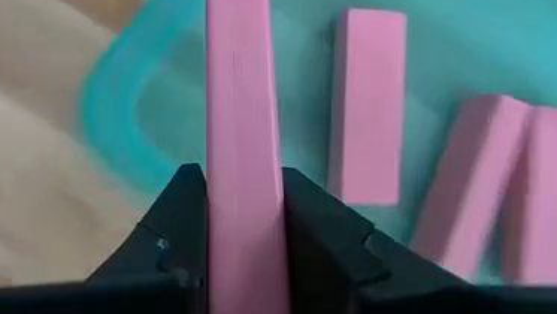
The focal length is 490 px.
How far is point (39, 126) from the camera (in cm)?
18.9
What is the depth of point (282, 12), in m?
0.205
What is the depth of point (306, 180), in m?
0.099
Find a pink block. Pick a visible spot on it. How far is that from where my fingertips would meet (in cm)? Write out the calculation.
Where the fingertips would meet: pixel (261, 188), depth ≈ 10.9 cm
Pink block: pixel (244, 172), depth ≈ 9.1 cm
Ahead = object depth - fingertip depth = 9.1 - 10.9 = -1.8 cm
Right of the fingertips ≈ -0.5 cm
Down from the fingertips ≈ -0.6 cm
Distance = √(ahead² + right² + down²) = √((-1.8)² + (-0.5)² + (-0.6)²) = 2.0 cm
